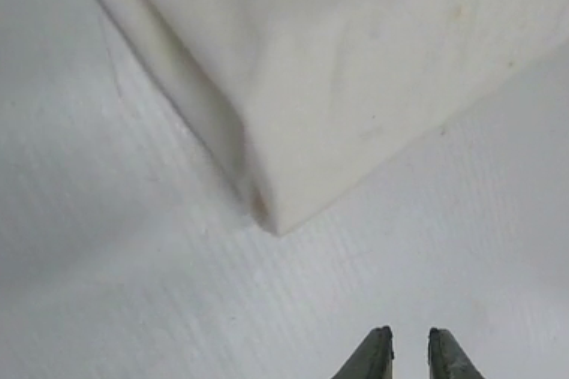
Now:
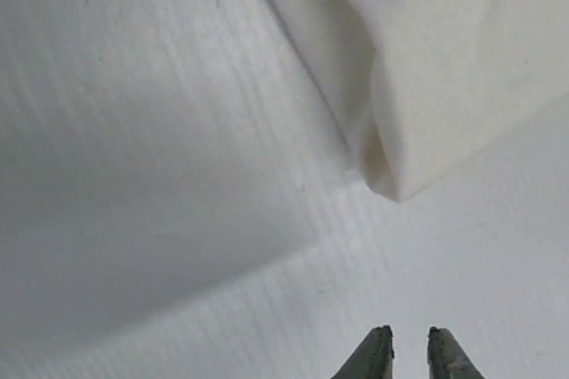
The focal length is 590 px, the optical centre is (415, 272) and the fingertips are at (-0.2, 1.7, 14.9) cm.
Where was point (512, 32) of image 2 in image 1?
[356, 97]
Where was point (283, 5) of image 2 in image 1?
[173, 93]
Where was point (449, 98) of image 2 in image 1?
[309, 152]
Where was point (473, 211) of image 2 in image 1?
[360, 240]
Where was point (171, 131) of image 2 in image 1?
[89, 195]
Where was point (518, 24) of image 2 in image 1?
[360, 91]
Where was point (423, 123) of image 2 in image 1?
[288, 173]
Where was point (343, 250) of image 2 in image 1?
[248, 282]
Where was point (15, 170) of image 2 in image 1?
out of view
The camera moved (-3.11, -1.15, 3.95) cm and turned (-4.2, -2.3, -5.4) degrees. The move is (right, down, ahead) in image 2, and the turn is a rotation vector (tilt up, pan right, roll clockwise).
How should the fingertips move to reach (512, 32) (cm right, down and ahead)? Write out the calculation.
Match in image 1: (356, 97)
Lens distortion: small
Without the rotation = (356, 97) rotated by (4.2, 2.3, 5.4) degrees = (398, 46)
Disparity in x = 398 - 512 = -114 px
Pixels from centre = 398 - 415 = -17 px
Depth = (focal length * move right - pixels from centre * move ahead) / disparity = (590 * (-3.11) - (-17) * 3.95) / (-114) = (-1834.9 - (-67.15)) / (-114) = -1767.75 / (-114) = 15.5 cm
Right of the camera = (x - centre x) * depth / focal length = (512 - 415) * 15.5 / 590 = 2.5 cm
Down from the camera = (y - centre y) * depth / focal length = (32 - 272) * 15.5 / 590 = -6.3 cm
From the fingertips = (right, down, depth) - fingertips = (2.5, -6.3, 15.5) - (-0.2, 1.7, 14.9) = (2.7, -8.0, 0.6) cm
Between the fingers? no
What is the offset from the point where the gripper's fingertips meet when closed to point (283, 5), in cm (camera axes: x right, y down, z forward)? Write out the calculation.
Match in image 1: (173, 93)
Lens distortion: small
Without the rotation = (173, 93) rotated by (4.2, 2.3, 5.4) degrees = (214, 26)
Disparity in x = 214 - 283 = -69 px
Pixels from centre = 214 - 415 = -201 px
Depth = (focal length * move right - pixels from centre * move ahead) / disparity = (590 * (-3.11) - (-201) * 3.95) / (-69) = (-1834.9 - (-793.95)) / (-69) = -1040.95 / (-69) = 15.1 cm
Right of the camera = (x - centre x) * depth / focal length = (283 - 415) * 15.1 / 590 = -3.4 cm
Down from the camera = (y - centre y) * depth / focal length = (5 - 272) * 15.1 / 590 = -6.8 cm
From the fingertips = (right, down, depth) - fingertips = (-3.4, -6.8, 15.1) - (-0.2, 1.7, 14.9) = (-3.2, -8.5, 0.2) cm
Between the fingers? no
